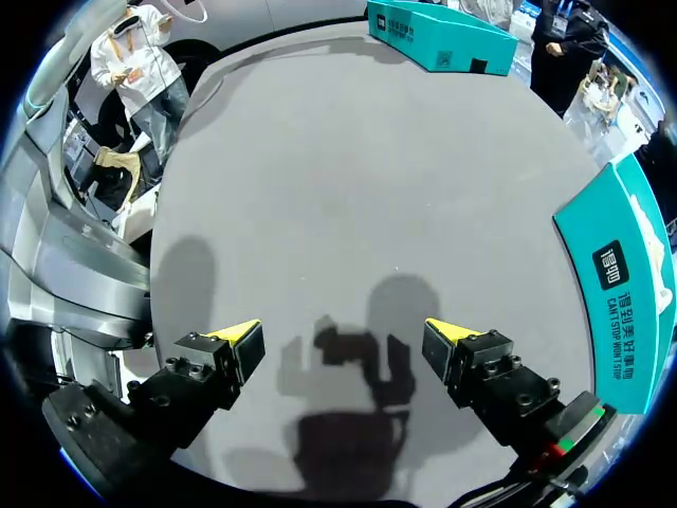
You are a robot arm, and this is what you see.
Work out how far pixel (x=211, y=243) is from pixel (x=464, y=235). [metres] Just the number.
0.317
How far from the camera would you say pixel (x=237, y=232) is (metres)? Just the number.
0.263
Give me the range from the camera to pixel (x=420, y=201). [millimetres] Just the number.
253
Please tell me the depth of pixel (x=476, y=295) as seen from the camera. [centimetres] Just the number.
20.5
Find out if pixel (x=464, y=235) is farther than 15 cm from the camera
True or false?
true
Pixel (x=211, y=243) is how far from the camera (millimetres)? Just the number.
261
